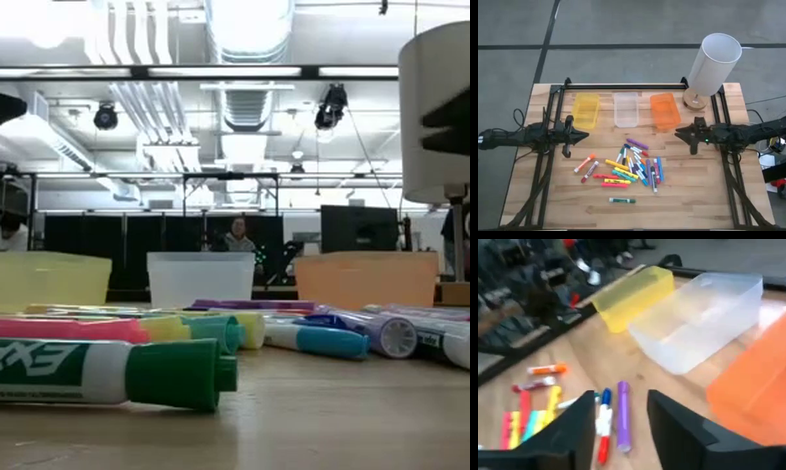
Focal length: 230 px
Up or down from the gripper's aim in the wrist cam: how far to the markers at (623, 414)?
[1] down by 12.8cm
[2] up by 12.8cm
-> [1] down by 12.8cm
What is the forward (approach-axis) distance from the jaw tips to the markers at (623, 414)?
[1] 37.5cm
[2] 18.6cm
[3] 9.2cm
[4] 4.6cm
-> [2] 18.6cm
